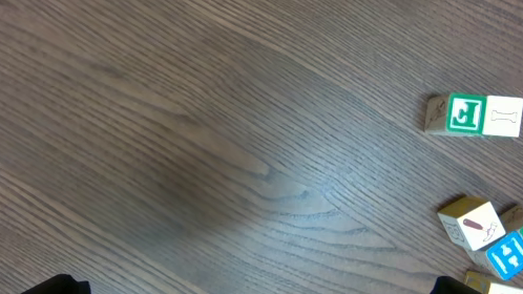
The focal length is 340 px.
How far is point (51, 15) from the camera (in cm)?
28.4
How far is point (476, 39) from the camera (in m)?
0.293
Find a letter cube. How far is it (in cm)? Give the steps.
Pixel: (462, 114)
Edges: (473, 134), (475, 95)
Size in the image = √((475 - 473)² + (134 - 95)²) = 39 px
Actual size ≈ 3.0 cm
Distance from the camera = focal length × actual size / size in the image = 340 × 3.0 / 39 = 26.2 cm
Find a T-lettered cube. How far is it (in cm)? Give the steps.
Pixel: (469, 217)
Edges: (460, 199), (483, 246)
Size in the image = √((483 - 460)² + (246 - 199)²) = 52 px
Actual size ≈ 4.2 cm
Distance from the camera = focal length × actual size / size in the image = 340 × 4.2 / 52 = 27.5 cm
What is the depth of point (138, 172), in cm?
29.3
